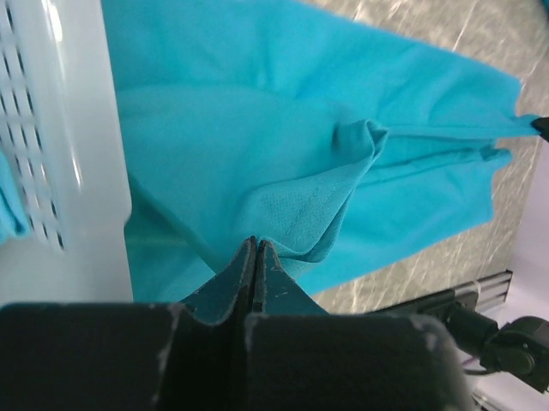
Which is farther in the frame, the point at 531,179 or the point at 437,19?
the point at 531,179

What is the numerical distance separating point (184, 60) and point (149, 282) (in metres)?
0.136

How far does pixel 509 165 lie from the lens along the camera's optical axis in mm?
557

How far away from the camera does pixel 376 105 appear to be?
30.5 centimetres

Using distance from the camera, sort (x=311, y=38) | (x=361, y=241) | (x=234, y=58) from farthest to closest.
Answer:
(x=361, y=241) > (x=311, y=38) > (x=234, y=58)

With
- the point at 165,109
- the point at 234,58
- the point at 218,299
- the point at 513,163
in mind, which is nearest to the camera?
the point at 218,299

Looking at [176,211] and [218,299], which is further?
[176,211]

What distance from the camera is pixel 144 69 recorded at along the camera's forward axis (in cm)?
18.3

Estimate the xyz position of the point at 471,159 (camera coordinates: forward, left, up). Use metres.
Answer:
(0.429, -0.255, 0.062)

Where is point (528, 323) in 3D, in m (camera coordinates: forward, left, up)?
(0.447, -0.344, -0.156)

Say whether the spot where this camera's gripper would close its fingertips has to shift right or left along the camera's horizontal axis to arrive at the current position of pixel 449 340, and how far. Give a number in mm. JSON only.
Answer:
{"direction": "right", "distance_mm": 23}

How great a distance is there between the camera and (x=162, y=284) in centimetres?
21.1

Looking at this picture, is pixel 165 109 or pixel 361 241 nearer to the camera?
pixel 165 109

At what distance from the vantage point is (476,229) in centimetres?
53.5

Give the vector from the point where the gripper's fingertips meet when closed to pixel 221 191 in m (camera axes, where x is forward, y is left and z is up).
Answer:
(0.063, 0.027, 0.028)

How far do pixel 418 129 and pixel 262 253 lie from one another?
28.1 cm

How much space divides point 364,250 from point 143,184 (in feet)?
0.739

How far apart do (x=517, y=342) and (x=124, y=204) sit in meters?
0.516

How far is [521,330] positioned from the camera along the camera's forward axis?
43.3 cm

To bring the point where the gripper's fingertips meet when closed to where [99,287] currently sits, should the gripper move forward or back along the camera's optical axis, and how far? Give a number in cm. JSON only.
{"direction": "back", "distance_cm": 4.4}

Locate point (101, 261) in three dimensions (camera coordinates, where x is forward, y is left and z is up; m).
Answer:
(0.103, 0.053, -0.017)

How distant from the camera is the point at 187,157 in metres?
0.200

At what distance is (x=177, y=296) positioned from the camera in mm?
216

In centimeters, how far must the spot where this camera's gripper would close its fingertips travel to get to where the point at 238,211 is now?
6.5

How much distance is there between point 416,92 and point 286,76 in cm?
16.6

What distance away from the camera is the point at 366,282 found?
0.376m

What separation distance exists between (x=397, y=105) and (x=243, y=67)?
17.5 cm
